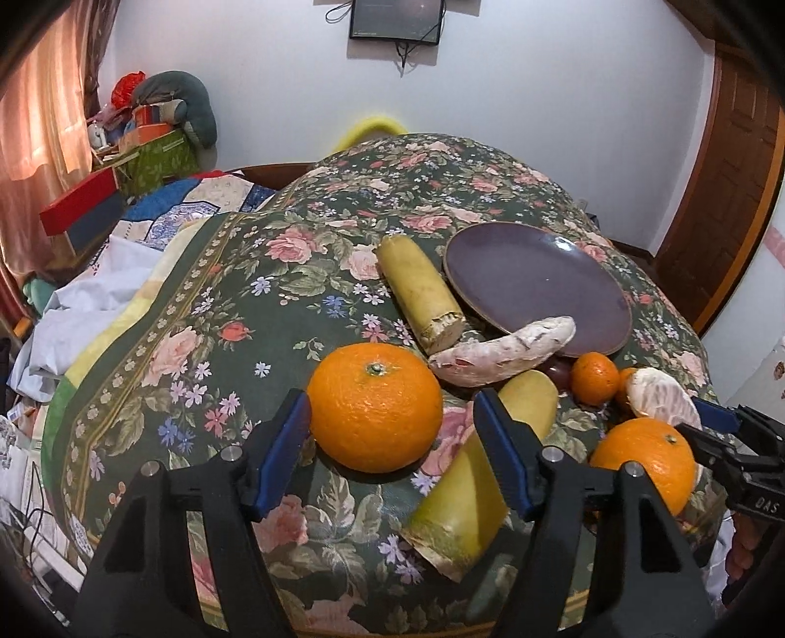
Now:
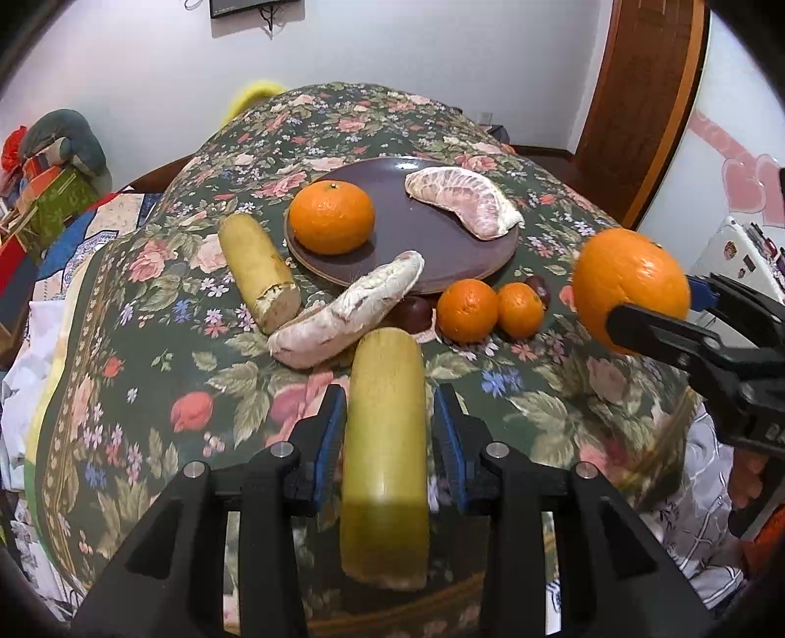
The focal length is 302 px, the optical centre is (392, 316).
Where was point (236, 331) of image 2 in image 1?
[396, 342]
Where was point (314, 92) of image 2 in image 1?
[448, 142]
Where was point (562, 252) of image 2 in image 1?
[656, 348]
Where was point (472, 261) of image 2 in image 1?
[599, 339]
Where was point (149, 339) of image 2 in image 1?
[291, 320]
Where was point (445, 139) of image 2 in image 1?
[565, 222]
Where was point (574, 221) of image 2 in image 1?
[664, 323]
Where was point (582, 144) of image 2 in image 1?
[663, 247]
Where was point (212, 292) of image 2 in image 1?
[368, 299]
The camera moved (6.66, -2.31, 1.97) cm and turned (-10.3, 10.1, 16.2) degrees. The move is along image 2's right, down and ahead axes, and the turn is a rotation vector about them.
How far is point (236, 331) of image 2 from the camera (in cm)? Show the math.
In image 1: (396, 342)
Lens distortion: too large to triangulate
Depth by eye: about 17.2 cm
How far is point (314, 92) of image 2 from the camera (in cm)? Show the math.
In image 1: (448, 142)
Lens distortion: too large to triangulate
Depth by eye: about 49.0 cm
